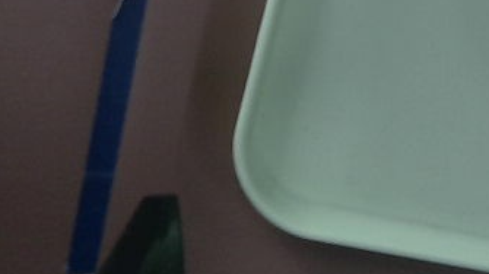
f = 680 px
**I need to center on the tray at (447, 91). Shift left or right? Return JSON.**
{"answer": "right"}

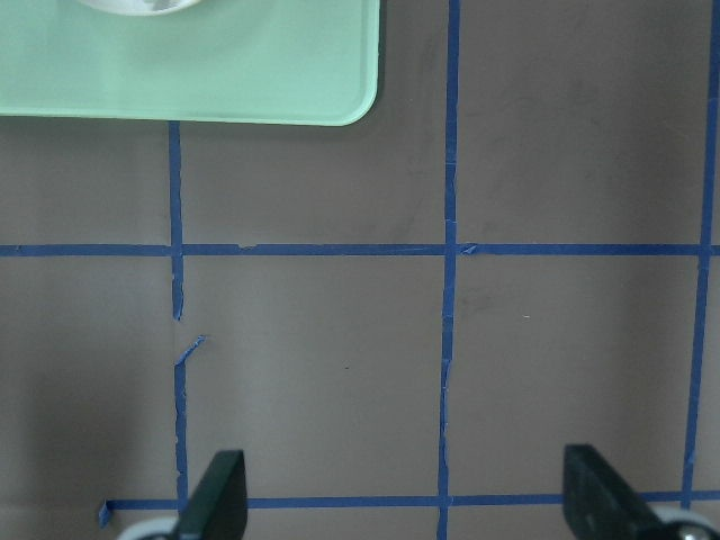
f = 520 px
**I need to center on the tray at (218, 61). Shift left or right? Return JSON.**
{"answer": "left"}

